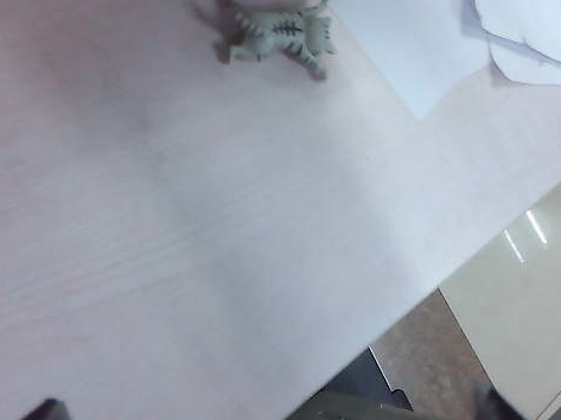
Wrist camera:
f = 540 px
depth at the bench near (167,240): 248 mm
the floor near (547,299)/the spot at (399,268) closer to camera: The spot at (399,268)
camera-to-spot at (50,2) distance: 237 mm
the spot at (90,342) distance from lens: 233 mm
depth reading for the spot at (332,304): 275 mm
measured depth of the spot at (456,322): 1197 mm
